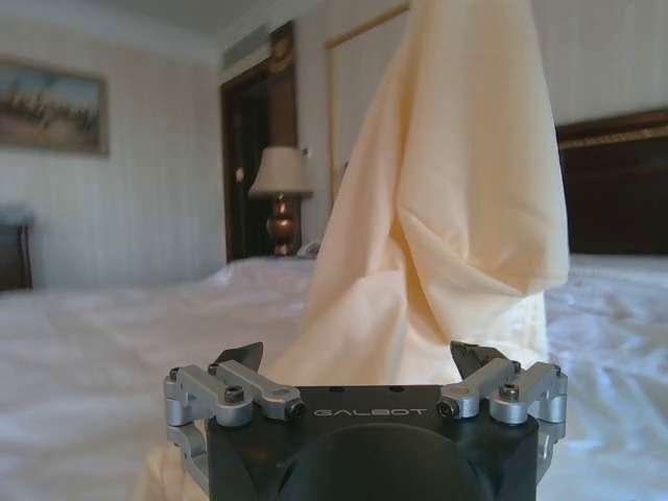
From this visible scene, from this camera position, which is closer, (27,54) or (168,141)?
(27,54)

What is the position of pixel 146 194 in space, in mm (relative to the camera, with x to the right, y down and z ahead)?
(-1598, -518, 3451)

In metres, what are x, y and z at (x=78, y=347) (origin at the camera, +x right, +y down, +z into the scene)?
(-0.479, 0.170, 0.760)

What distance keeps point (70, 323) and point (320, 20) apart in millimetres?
2505

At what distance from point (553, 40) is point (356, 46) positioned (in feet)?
3.89

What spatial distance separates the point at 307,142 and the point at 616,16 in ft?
6.12

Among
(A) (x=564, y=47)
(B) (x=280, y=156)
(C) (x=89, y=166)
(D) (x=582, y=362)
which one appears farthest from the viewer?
(C) (x=89, y=166)

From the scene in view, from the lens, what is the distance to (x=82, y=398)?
53.3 centimetres

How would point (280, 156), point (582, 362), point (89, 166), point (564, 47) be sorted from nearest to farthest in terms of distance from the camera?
point (582, 362) < point (564, 47) < point (280, 156) < point (89, 166)

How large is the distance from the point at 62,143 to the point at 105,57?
2.534 ft

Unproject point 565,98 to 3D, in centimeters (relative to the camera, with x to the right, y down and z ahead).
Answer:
(93.5, -64.3, 166.5)

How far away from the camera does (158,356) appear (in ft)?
2.34

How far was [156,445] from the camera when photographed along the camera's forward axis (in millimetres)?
434

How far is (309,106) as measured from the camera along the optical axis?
9.413 ft

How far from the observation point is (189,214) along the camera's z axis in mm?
3704

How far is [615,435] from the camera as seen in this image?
1.431ft

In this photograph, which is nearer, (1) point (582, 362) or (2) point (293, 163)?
(1) point (582, 362)

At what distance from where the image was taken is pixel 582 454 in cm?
40.7

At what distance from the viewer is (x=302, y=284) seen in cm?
132.9

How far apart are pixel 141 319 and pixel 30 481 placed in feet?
2.14

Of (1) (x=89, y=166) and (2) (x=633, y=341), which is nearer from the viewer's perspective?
(2) (x=633, y=341)

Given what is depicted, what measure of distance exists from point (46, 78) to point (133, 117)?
0.61 meters

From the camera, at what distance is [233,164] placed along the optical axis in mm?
3829
